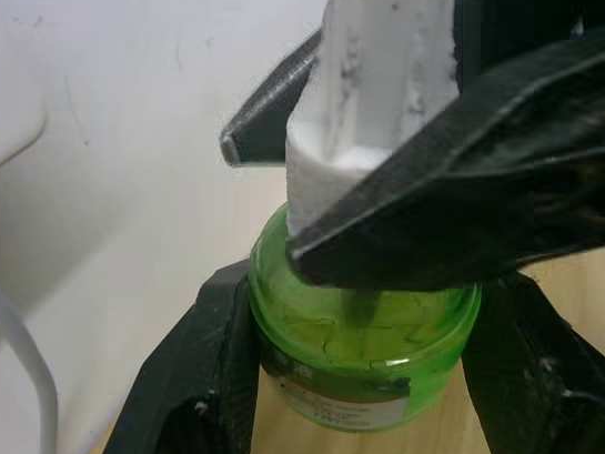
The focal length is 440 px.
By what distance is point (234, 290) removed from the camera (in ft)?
0.25

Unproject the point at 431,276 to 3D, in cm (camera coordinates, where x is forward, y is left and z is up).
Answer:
(5.8, -1.7, -0.7)

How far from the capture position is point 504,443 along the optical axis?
66 millimetres

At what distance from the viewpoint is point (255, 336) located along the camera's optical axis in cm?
7.7

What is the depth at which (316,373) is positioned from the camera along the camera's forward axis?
0.07 m

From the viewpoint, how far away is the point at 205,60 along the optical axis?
0.28 meters

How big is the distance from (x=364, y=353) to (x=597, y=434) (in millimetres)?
32

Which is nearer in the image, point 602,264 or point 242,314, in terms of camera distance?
point 242,314

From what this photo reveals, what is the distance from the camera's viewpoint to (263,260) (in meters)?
0.08

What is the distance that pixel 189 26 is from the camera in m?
0.27

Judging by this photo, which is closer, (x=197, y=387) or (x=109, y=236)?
(x=197, y=387)

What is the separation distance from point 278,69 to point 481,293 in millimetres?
53

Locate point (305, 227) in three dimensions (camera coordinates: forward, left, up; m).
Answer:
(0.058, 0.000, 0.000)

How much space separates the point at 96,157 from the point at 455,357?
203mm

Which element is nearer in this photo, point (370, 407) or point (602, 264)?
point (370, 407)

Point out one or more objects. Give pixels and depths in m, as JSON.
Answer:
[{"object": "liquid bottle", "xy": [361, 346], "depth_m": 0.066}]

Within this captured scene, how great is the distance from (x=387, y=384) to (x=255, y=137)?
0.154 feet

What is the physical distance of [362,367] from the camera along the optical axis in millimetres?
65
